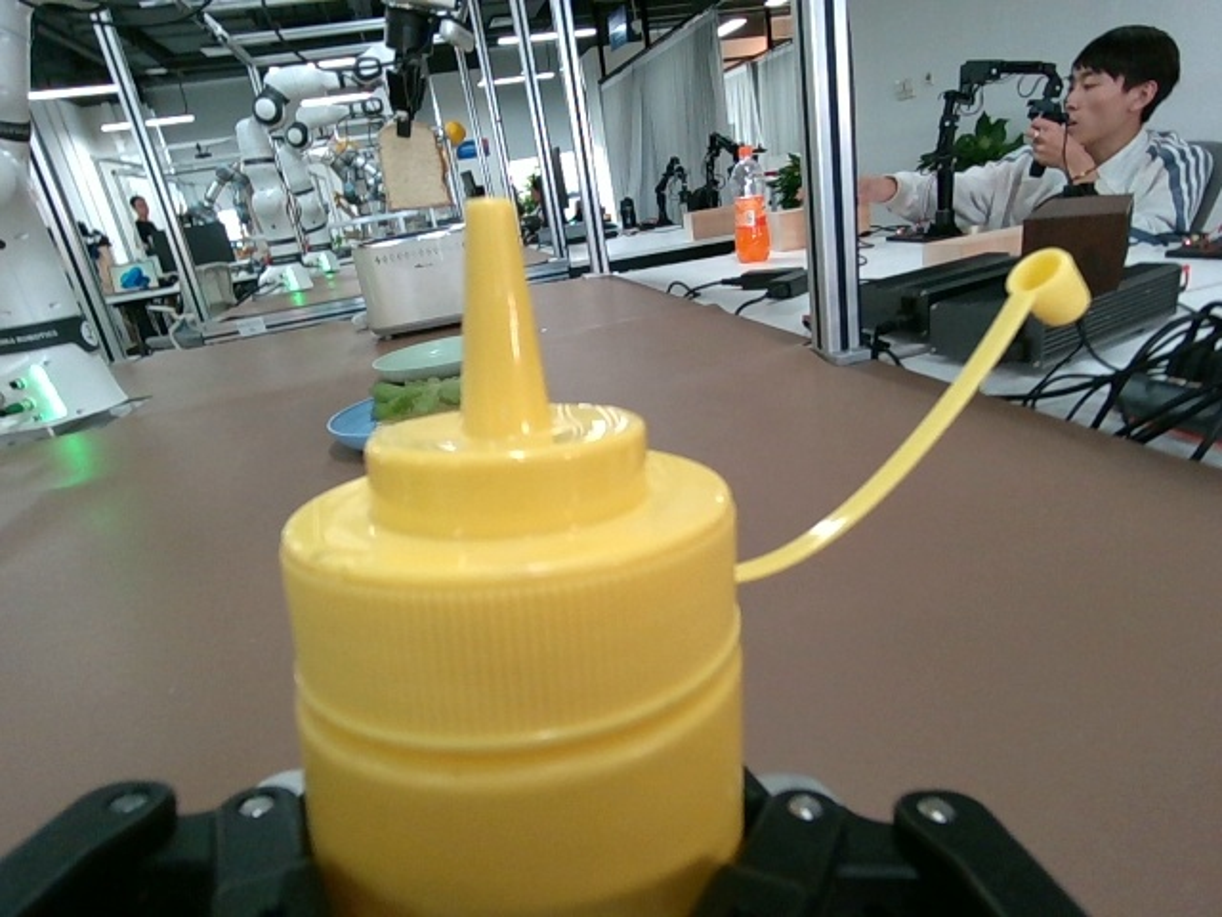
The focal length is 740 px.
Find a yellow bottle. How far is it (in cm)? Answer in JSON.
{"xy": [516, 612], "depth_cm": 8.2}
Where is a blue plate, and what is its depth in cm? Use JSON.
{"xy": [354, 425], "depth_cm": 76.9}
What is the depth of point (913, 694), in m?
0.295
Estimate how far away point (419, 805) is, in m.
0.086
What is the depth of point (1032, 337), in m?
0.648
